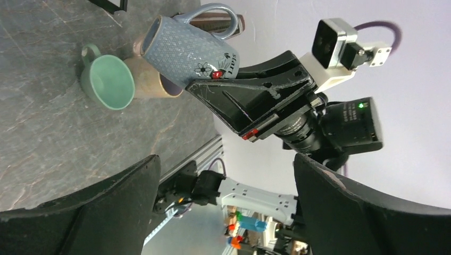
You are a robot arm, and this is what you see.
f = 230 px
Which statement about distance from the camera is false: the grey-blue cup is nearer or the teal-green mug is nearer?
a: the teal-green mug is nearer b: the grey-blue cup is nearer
a
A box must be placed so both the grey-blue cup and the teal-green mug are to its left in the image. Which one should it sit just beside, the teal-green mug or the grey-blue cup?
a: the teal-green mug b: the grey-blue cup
b
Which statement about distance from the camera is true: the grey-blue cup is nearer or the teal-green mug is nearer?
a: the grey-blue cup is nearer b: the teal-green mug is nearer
a
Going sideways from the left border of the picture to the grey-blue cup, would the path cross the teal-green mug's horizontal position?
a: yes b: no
a
